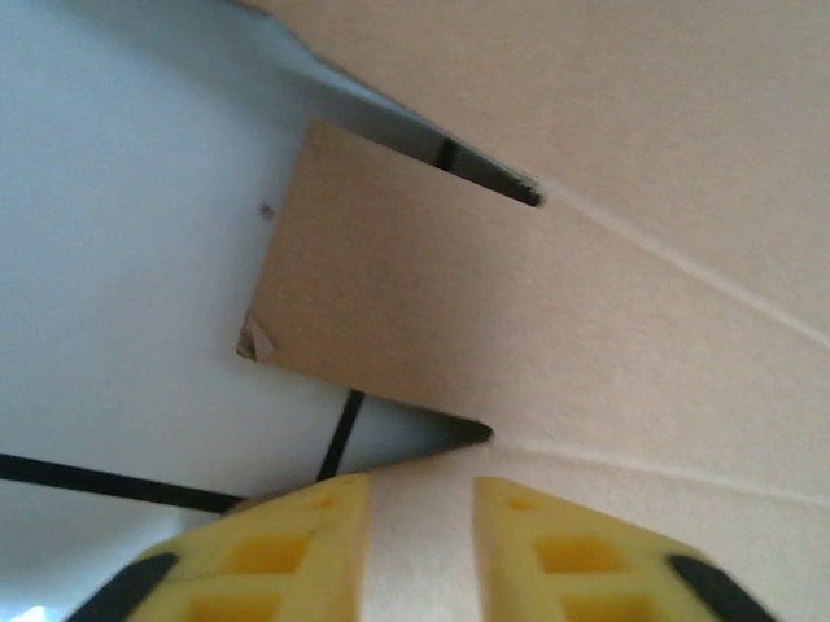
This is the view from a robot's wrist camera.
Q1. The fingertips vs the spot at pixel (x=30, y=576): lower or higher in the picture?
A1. higher

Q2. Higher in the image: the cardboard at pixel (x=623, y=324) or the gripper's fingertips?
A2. the cardboard at pixel (x=623, y=324)

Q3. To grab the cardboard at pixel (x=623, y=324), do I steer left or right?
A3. right

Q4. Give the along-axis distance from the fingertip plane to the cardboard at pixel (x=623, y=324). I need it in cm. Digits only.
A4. 6.7

